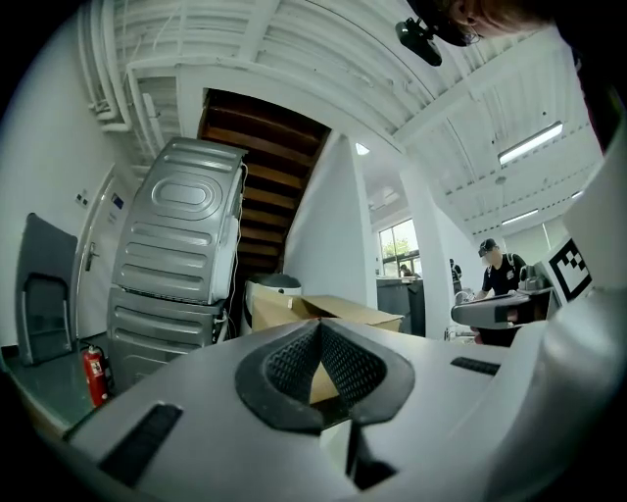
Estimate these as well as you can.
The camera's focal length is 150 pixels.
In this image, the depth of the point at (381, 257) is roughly 14.0 feet.
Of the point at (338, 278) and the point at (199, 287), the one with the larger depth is the point at (338, 278).
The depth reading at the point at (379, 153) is 4.6 feet.
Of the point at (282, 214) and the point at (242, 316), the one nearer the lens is the point at (242, 316).
